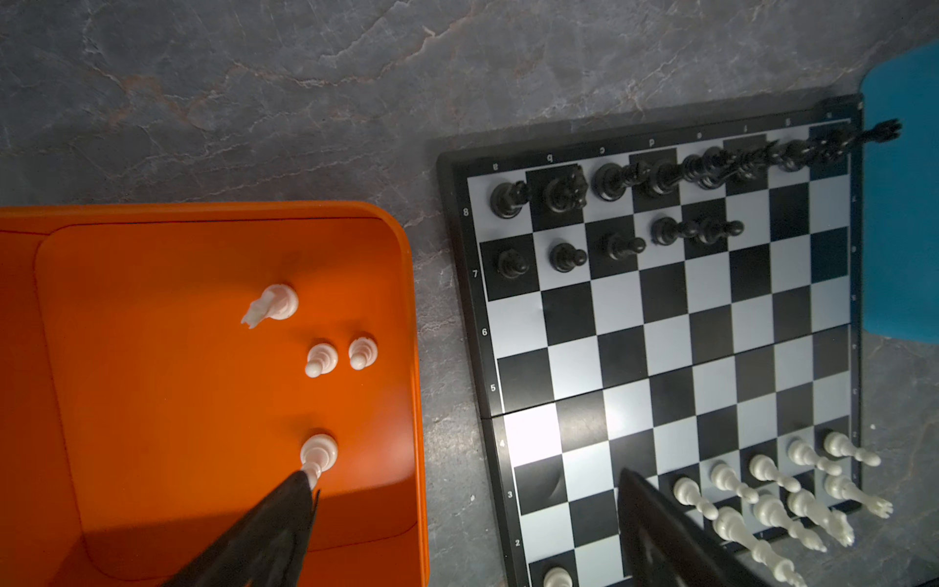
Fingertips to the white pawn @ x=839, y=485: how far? Around 0.311 m
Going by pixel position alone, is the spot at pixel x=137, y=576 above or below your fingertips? Below
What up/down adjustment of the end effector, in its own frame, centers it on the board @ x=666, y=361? Down: 0.039 m
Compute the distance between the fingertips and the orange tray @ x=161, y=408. Around 0.183 m
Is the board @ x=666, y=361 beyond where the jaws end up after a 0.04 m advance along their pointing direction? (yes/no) Yes
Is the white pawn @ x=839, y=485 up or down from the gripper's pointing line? Down
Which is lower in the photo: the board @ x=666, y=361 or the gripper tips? The gripper tips
